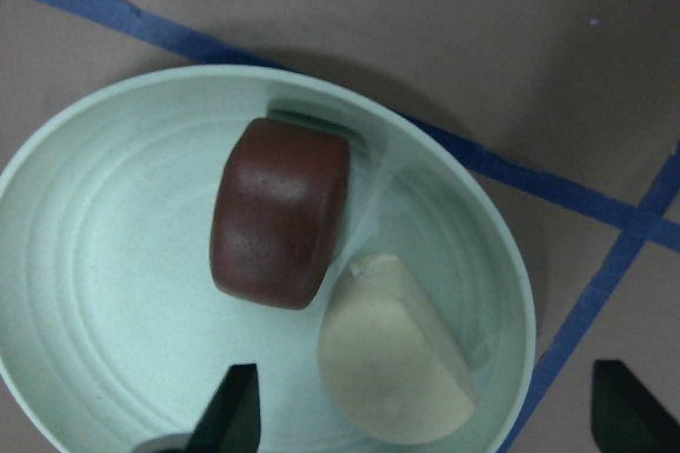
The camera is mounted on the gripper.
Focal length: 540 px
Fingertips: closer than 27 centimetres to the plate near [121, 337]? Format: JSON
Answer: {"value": true}
